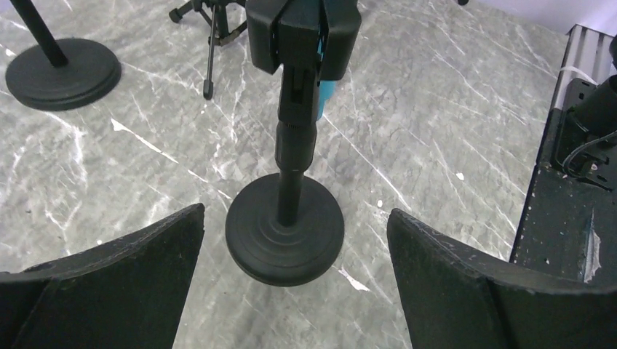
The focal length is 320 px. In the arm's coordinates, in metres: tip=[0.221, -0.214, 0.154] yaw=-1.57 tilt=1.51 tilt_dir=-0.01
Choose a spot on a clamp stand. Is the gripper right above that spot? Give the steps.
Clamp stand: pixel (62, 74)
Going straight down, the gripper lands at: (286, 295)
Offset right in the picture ≈ -0.265 m
Offset up in the picture ≈ 0.224 m
Picture right, in the arm's axes = (cos(yaw), sin(yaw)) = (cos(-1.57), sin(-1.57)) = (0.001, -1.000)
Picture up, in the arm's axes = (-sin(yaw), cos(yaw)) = (1.000, 0.001)
Move = offset right · picture right + offset up · picture up = -0.265 · (0.001, -1.000) + 0.224 · (1.000, 0.001) = (0.224, 0.265) m
Target = tip + move = (0.221, -0.214) + (0.224, 0.265) = (0.445, 0.051) m
Length of the move = √(0.224² + 0.265²) = 0.347 m
Lined up (within 0.02 m)? 0.347 ≥ 0.02, so no
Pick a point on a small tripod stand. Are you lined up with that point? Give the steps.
Small tripod stand: pixel (217, 21)
Going straight down, the gripper lands at: (286, 295)
Offset right in the picture ≈ -0.104 m
Offset up in the picture ≈ 0.312 m
Picture right, in the arm's axes = (cos(yaw), sin(yaw)) = (cos(-1.57), sin(-1.57)) = (0.001, -1.000)
Picture up, in the arm's axes = (-sin(yaw), cos(yaw)) = (1.000, 0.001)
Move = offset right · picture right + offset up · picture up = -0.104 · (0.001, -1.000) + 0.312 · (1.000, 0.001) = (0.312, 0.104) m
Target = tip + move = (0.221, -0.214) + (0.312, 0.104) = (0.533, -0.110) m
Length of the move = √(0.312² + 0.104²) = 0.329 m
Lined up (within 0.02 m)? 0.329 ≥ 0.02, so no
